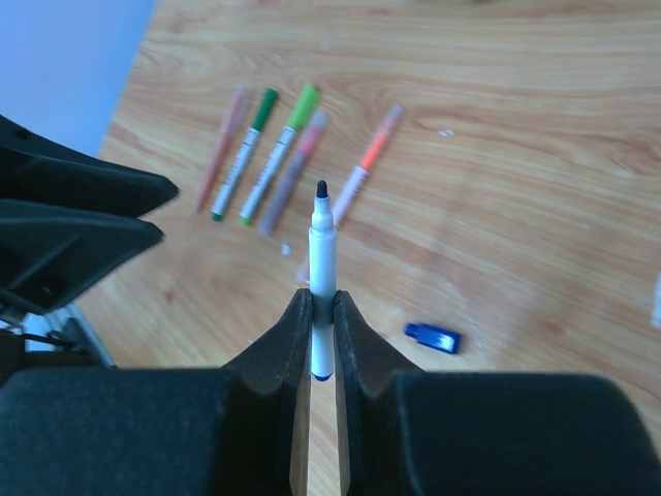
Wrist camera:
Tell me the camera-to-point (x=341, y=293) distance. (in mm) 138mm, roughly.
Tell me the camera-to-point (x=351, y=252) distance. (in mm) 304mm, roughly.
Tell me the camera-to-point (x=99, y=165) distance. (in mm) 202mm, roughly.
